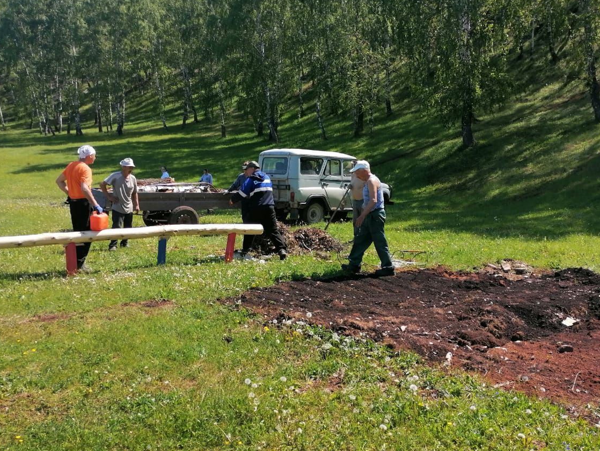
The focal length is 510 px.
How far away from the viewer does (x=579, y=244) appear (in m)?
12.5

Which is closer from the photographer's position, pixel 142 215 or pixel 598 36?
pixel 142 215

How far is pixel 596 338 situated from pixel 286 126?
4085cm

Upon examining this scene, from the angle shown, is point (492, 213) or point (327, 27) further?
point (327, 27)

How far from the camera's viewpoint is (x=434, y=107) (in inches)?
1044

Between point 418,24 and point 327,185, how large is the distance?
14.6 meters

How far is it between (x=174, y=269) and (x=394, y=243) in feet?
20.0

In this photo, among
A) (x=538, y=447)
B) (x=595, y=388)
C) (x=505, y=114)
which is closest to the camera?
(x=538, y=447)

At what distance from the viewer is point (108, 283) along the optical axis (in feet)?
26.7

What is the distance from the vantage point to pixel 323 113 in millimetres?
43778

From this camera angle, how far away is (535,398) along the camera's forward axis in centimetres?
481

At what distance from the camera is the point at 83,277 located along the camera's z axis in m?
8.51

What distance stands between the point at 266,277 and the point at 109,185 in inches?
180

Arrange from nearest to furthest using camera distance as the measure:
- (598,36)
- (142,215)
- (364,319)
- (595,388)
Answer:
(595,388) → (364,319) → (142,215) → (598,36)

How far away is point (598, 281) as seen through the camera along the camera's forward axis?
356 inches

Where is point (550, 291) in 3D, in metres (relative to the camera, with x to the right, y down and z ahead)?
(4.19, 1.09, 8.49)

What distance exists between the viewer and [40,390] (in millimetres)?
4829

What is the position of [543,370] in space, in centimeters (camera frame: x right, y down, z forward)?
(260, 154, 545)

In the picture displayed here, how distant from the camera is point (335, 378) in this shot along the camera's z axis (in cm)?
524

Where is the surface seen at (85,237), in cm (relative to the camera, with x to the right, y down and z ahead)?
(-346, 20, 841)

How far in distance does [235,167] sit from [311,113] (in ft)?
46.0

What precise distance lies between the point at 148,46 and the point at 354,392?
53032 millimetres

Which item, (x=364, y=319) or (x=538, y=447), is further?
(x=364, y=319)
